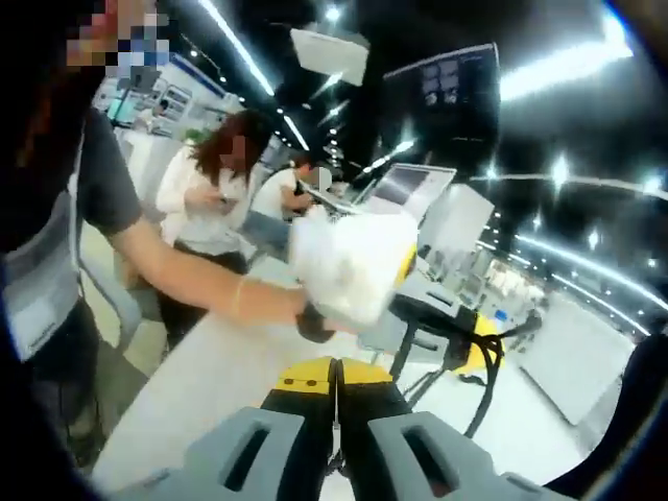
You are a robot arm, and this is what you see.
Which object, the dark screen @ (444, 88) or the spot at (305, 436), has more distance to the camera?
The dark screen @ (444, 88).
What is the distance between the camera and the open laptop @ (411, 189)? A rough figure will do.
~70 cm.
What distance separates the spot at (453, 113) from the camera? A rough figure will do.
~54 cm.
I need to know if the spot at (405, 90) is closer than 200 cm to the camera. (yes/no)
Yes.
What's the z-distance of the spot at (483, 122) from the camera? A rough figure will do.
~46 cm.
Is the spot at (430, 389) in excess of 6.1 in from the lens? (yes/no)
Yes.
